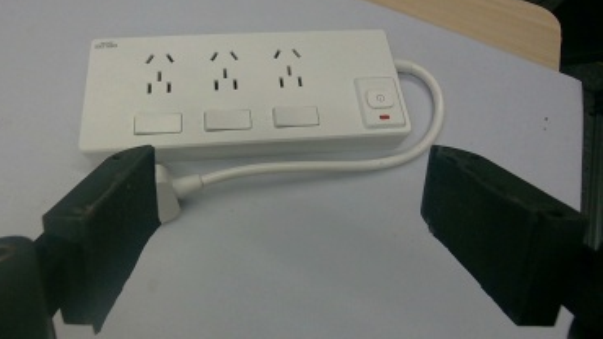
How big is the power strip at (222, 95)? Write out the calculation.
Physical span: about 20.8 cm
Edge pixels: (85, 101), (399, 89)
Apparent span = sqrt((399 - 85)^2 + (101 - 89)^2) = 314 px
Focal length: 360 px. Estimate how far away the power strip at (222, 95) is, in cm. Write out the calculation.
Distance = focal length * physical span / apparent span = 360 * 20.8 / 314 = 23.8 cm
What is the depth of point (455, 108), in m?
0.267
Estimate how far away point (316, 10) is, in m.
0.298
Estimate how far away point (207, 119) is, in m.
0.224
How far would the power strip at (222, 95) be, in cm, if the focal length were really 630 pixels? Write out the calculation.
Distance = focal length * physical span / apparent span = 630 * 20.8 / 314 = 41.7 cm
